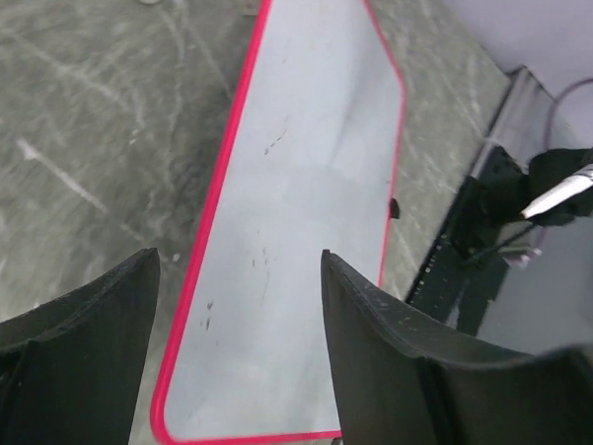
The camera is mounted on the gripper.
Estimate how far the marker at (591, 176) sits to the left or right of the gripper tips. -> It's 7.4 in to the right.
Range to the marker at (591, 176)? -> Looks like 9.0 in.
